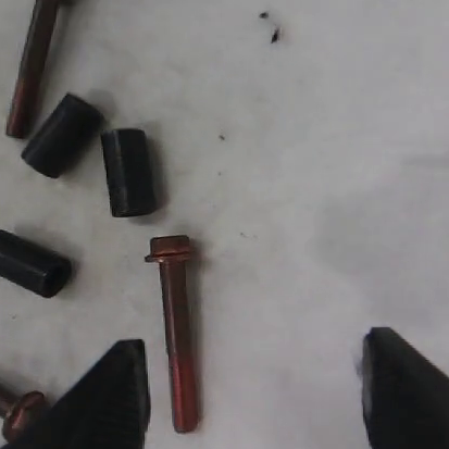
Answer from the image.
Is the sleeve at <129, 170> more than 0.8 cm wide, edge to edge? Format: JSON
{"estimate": true}
